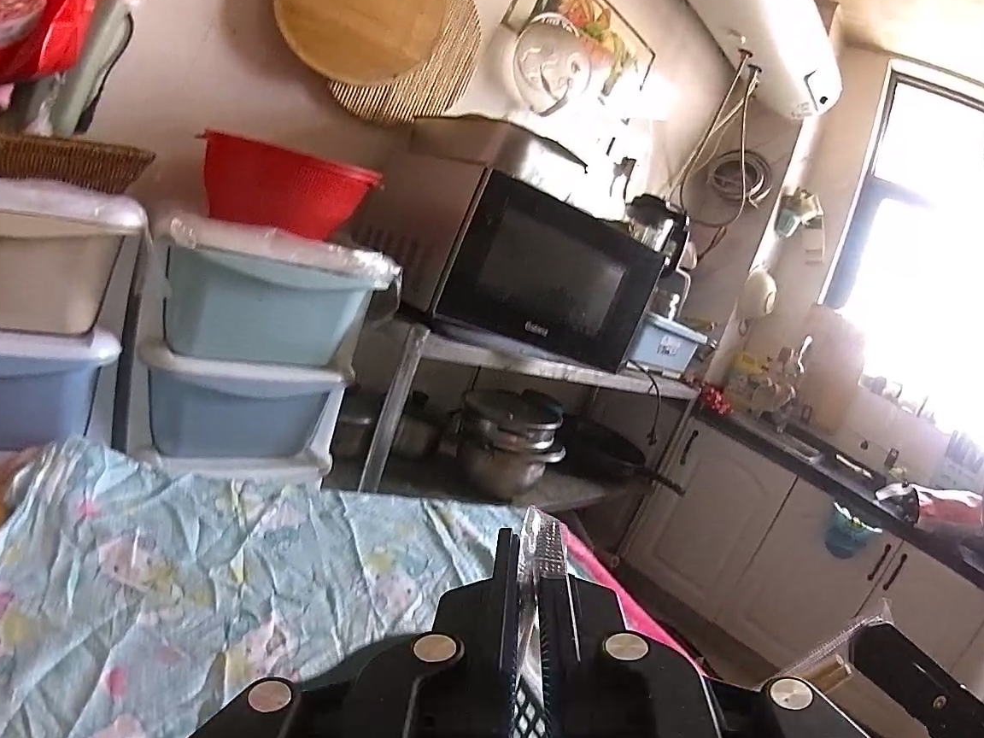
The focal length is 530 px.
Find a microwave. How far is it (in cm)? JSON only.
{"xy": [499, 257], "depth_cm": 81.2}
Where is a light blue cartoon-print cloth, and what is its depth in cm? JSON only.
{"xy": [133, 596], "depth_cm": 35.7}
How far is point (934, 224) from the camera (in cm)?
163.7
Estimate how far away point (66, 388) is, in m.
0.466
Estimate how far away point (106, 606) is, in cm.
32.9
